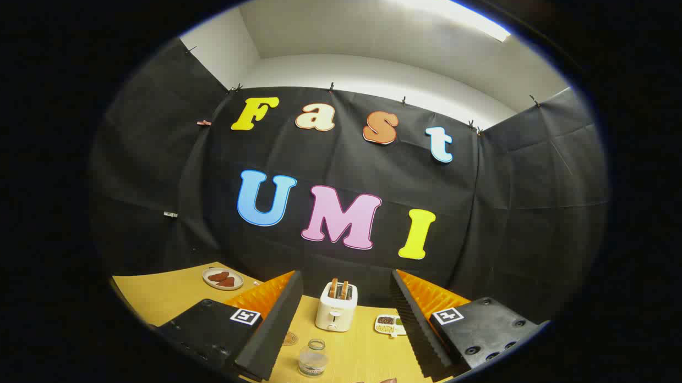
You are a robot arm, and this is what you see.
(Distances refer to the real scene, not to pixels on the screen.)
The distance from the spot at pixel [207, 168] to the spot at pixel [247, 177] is 34.8cm.
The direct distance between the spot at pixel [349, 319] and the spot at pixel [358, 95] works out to 135.5cm.
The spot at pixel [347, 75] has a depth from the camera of 117.6cm.
